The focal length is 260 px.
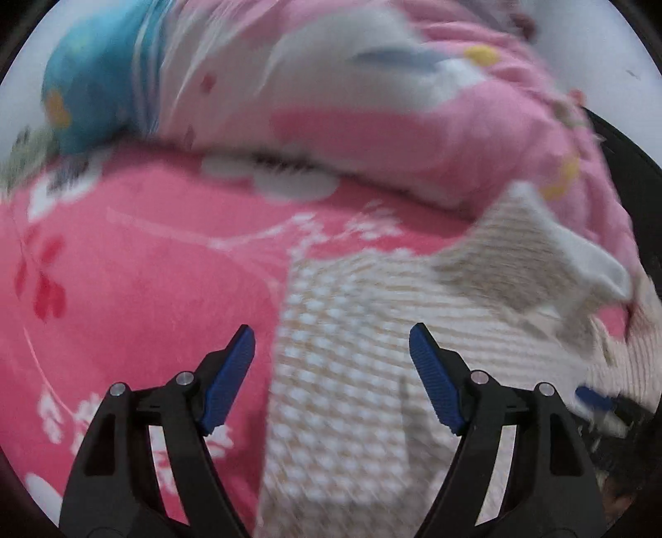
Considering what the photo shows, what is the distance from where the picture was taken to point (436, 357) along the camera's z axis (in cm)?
9.0

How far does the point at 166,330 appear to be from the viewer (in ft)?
0.504

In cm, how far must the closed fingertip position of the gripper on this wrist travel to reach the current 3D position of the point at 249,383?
7.0

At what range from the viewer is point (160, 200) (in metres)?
0.222

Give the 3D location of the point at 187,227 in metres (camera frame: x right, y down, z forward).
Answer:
(-0.133, -0.034, 0.205)

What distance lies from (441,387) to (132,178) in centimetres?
37.5

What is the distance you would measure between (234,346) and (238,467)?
0.298 ft

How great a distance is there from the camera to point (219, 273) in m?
0.190

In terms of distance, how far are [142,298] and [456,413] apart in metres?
0.218

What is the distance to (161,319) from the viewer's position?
0.515ft

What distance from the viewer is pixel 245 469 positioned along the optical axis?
110mm

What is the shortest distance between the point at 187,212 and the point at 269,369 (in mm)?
168

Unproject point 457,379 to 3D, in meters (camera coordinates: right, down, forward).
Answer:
(0.045, 0.041, 0.076)

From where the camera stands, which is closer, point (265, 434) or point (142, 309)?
point (265, 434)

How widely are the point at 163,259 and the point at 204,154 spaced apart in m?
0.180

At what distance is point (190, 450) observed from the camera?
4.5cm

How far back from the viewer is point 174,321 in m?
0.159

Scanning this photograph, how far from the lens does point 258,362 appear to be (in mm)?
157

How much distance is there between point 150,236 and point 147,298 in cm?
6.2

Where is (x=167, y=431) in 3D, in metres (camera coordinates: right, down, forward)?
(-0.047, 0.048, 0.049)

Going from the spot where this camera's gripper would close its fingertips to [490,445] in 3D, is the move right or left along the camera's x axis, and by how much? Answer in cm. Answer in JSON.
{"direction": "right", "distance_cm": 4.4}

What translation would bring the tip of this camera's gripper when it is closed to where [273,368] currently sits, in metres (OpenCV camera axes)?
(-0.039, 0.034, 0.026)

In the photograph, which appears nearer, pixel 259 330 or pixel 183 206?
pixel 259 330

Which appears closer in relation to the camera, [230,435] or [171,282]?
[230,435]

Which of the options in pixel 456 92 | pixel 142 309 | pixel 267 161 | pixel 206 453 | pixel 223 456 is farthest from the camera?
pixel 267 161

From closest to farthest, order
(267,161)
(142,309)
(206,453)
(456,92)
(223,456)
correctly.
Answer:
(206,453) → (223,456) → (142,309) → (456,92) → (267,161)

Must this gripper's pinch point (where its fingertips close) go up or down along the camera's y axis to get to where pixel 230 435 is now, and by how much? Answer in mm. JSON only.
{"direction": "down", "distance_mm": 70}
